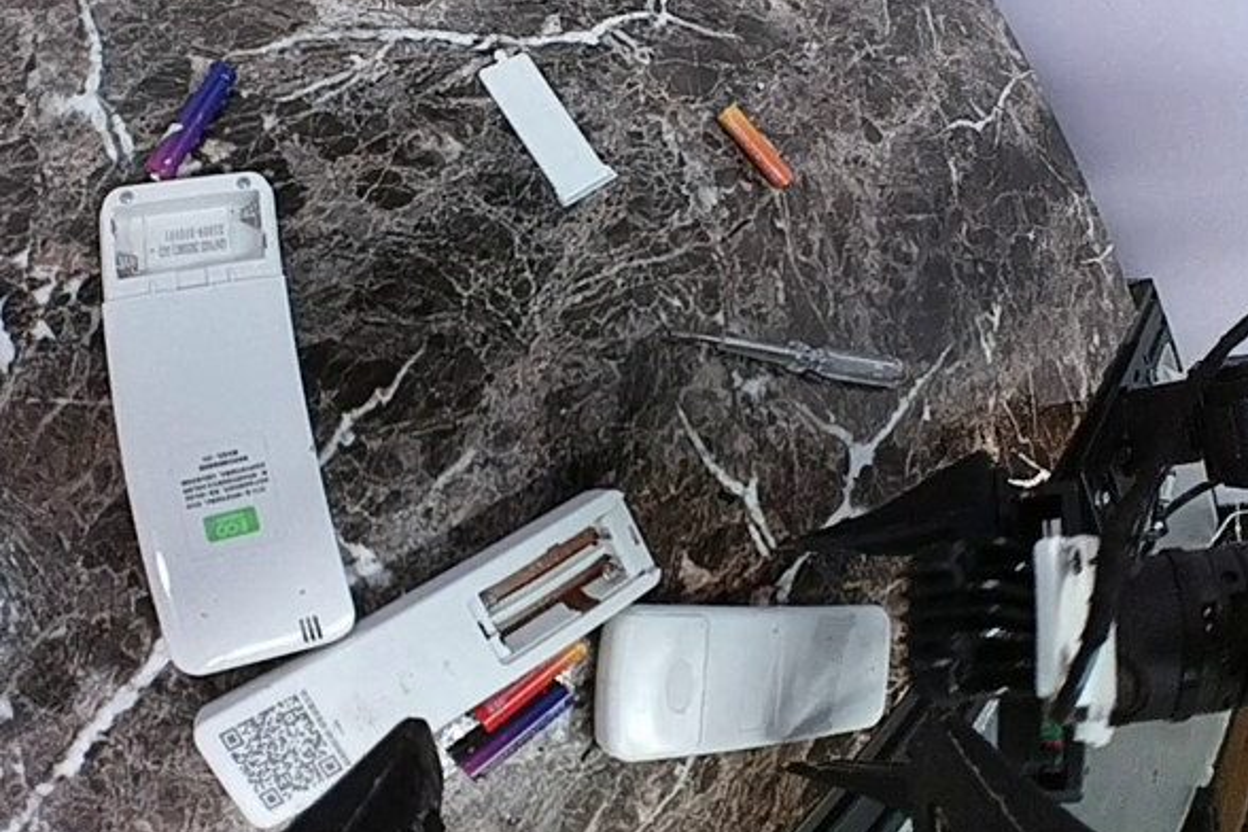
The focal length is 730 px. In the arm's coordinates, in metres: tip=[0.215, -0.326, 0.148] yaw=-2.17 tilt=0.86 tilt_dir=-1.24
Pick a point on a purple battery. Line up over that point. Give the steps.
Purple battery: at (489, 750)
Going straight down, the gripper lands at: (440, 648)
Gap right in the image ~ 0.019 m
Gap up in the image ~ -0.034 m
Image right, in the arm's axes = (cos(yaw), sin(yaw)) = (cos(-2.17), sin(-2.17)) = (-0.564, -0.826)
Image up, in the arm's axes = (-sin(yaw), cos(yaw)) = (0.826, -0.564)
Move = gap right * image right + gap up * image up = 0.019 * (-0.564, -0.826) + (-0.034) * (0.826, -0.564) = (-0.039, 0.003) m
Goal = tip + move = (0.215, -0.326) + (-0.039, 0.003) = (0.176, -0.323) m
Length of the move = sqrt((-0.039)**2 + 0.003**2) = 0.039 m
Already lined up (within 0.02 m)? 0.039 >= 0.02, so no
